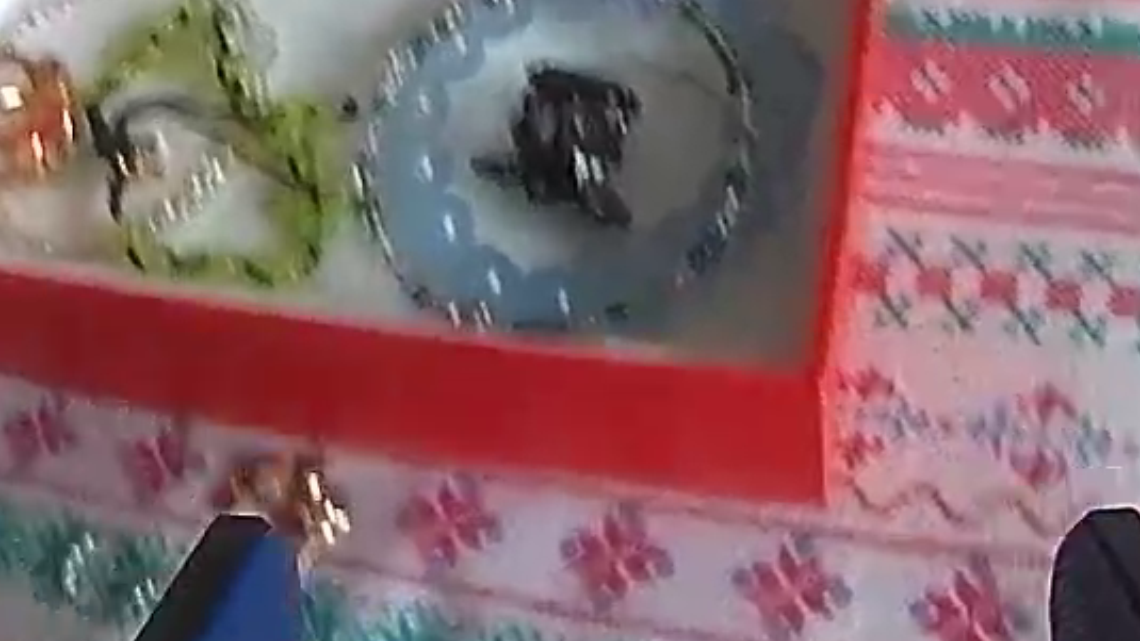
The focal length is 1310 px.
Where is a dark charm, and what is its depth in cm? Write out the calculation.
Location: (572, 124)
Opposite edges: (549, 204), (591, 75)
Apparent size = sqrt((591 - 549)**2 + (204 - 75)**2) = 136 px
True size ~ 2.0 cm
Distance from the camera = focal length * true size / apparent size = 1310 * 2.0 / 136 = 19.3 cm
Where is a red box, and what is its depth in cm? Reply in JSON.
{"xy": [431, 392], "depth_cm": 18.7}
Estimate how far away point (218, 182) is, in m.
0.21
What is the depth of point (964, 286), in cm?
22.1
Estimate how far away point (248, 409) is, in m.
0.21
